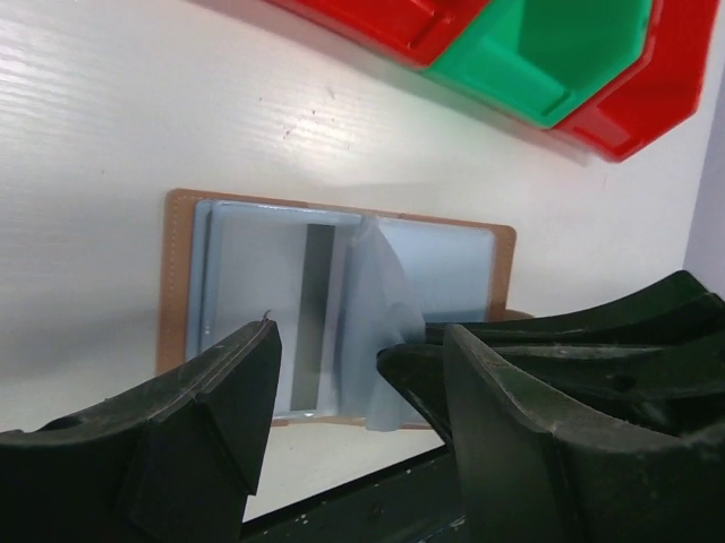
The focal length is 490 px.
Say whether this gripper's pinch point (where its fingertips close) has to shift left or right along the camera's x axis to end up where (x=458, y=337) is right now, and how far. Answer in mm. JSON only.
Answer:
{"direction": "right", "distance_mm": 25}

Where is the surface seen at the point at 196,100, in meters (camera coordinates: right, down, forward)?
(-0.065, -0.067, 0.194)

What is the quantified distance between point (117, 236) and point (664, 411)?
0.644 ft

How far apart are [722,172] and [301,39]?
2.196 feet

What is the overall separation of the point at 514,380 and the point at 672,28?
38.2 centimetres

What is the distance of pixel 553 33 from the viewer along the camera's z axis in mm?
305

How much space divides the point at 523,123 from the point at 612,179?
16.7cm

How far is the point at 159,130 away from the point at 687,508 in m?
0.195

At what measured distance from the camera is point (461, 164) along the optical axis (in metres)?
0.309

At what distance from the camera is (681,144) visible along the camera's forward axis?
0.571 metres

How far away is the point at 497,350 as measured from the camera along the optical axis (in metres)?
0.179

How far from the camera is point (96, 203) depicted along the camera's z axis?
17.8 cm

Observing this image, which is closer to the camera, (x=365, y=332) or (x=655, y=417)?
(x=655, y=417)

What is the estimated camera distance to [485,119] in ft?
1.041

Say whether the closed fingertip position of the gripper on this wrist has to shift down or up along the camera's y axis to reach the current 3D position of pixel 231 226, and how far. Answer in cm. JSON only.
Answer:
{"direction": "up", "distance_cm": 3.7}

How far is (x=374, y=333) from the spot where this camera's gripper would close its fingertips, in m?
0.038

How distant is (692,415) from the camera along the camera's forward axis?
0.149 metres

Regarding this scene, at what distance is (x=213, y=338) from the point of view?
0.703 feet

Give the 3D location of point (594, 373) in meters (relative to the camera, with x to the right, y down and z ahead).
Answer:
(0.076, 0.034, 0.159)

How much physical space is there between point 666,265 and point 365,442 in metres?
0.514

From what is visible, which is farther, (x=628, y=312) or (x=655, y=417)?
(x=628, y=312)

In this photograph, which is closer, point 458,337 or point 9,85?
point 458,337

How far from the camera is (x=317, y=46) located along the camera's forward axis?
0.740ft

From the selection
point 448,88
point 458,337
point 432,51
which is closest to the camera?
point 458,337

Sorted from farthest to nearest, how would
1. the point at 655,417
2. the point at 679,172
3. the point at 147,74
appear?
the point at 679,172, the point at 147,74, the point at 655,417

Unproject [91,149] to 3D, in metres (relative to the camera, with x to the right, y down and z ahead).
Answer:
(-0.095, -0.042, 0.173)

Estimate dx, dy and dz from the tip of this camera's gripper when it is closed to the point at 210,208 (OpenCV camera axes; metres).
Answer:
(-0.062, -0.044, 0.056)
